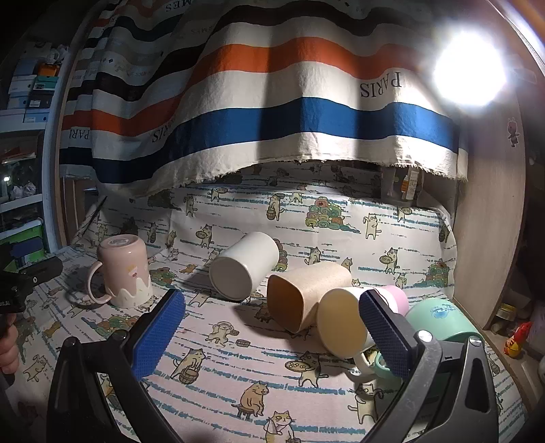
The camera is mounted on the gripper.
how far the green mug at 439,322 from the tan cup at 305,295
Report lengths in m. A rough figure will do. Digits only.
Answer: 0.15
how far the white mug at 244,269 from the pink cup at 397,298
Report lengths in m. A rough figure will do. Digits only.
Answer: 0.20
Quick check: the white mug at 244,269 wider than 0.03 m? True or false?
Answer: true
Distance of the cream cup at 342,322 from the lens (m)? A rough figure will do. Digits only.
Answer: 0.19
